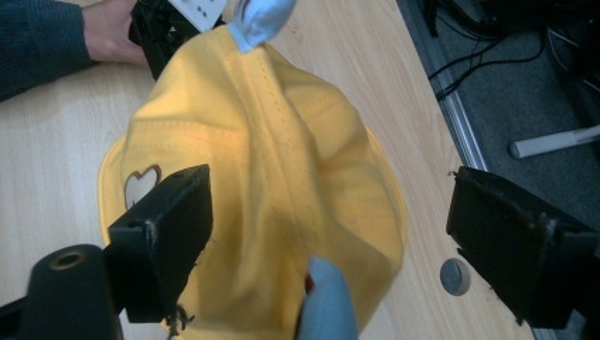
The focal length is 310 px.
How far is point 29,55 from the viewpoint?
326 mm

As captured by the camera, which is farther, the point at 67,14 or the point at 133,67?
the point at 133,67

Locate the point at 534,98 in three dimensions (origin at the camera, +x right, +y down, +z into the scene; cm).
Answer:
(107.9, -32.7, 140.3)

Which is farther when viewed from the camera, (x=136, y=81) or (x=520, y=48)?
(x=520, y=48)

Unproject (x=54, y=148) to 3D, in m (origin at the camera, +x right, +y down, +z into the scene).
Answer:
(-0.283, -0.025, 0.352)

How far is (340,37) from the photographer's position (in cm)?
48.7

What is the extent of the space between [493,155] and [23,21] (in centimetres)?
144.5

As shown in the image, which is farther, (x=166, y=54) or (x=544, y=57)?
(x=544, y=57)

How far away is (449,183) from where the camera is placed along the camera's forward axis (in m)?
0.463

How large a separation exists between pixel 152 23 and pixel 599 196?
179.9 cm

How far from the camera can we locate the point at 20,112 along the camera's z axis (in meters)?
0.355

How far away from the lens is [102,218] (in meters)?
0.328

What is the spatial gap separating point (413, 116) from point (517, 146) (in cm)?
106.4

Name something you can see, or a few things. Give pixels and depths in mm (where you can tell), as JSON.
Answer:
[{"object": "round grey plug", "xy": [454, 276], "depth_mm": 427}, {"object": "hat", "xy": [283, 176]}]

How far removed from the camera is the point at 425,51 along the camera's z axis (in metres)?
1.328

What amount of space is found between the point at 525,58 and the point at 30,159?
1.850 meters

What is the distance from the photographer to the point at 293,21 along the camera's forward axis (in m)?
0.474

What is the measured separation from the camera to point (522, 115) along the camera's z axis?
4.467ft
